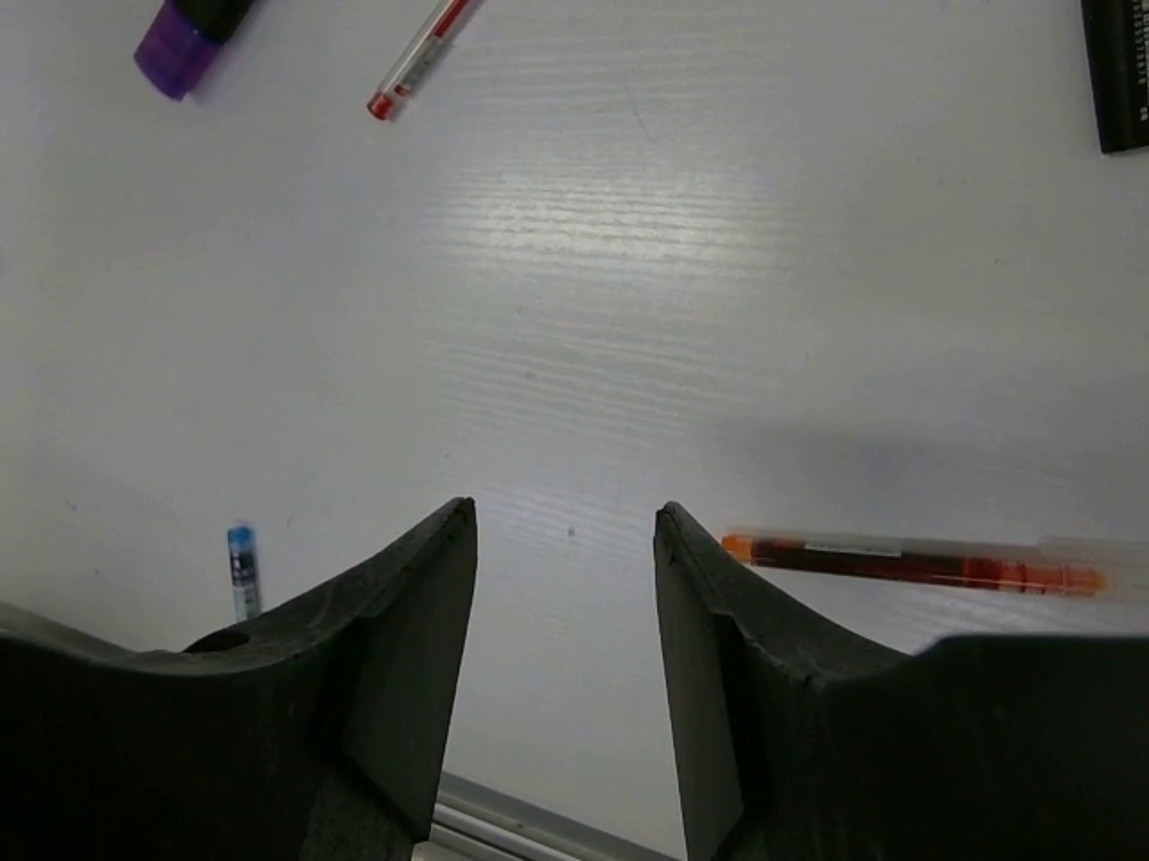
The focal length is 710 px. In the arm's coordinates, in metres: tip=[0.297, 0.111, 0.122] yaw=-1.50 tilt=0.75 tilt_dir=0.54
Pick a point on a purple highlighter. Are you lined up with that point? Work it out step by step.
Purple highlighter: at (189, 31)
Going straight down, the gripper lands at: (695, 420)
Offset right in the image ≈ -0.199 m
Offset up in the image ≈ 0.142 m
Image right, in the arm's axes = (cos(yaw), sin(yaw)) = (cos(-1.50), sin(-1.50)) = (0.071, -0.997)
Image up, in the arm's axes = (-sin(yaw), cos(yaw)) = (0.997, 0.071)
Move = offset right * image right + offset up * image up = -0.199 * (0.071, -0.997) + 0.142 * (0.997, 0.071) = (0.127, 0.208) m
Target = tip + move = (0.297, 0.111) + (0.127, 0.208) = (0.424, 0.319) m
Distance to move = sqrt(0.127^2 + 0.208^2) = 0.244 m
Lined up (within 0.02 m)? 0.244 >= 0.02, so no
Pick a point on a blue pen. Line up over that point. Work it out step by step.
Blue pen: at (241, 539)
Going straight down, the gripper lands at: (695, 420)
Offset right in the image ≈ -0.222 m
Offset up in the image ≈ -0.075 m
Image right, in the arm's axes = (cos(yaw), sin(yaw)) = (cos(-1.50), sin(-1.50)) = (0.071, -0.997)
Image up, in the arm's axes = (-sin(yaw), cos(yaw)) = (0.997, 0.071)
Move = offset right * image right + offset up * image up = -0.222 * (0.071, -0.997) + (-0.075) * (0.997, 0.071) = (-0.091, 0.216) m
Target = tip + move = (0.297, 0.111) + (-0.091, 0.216) = (0.206, 0.327) m
Distance to move = sqrt((-0.091)^2 + 0.216^2) = 0.234 m
Lined up before moving (within 0.02 m)? 0.234 >= 0.02, so no
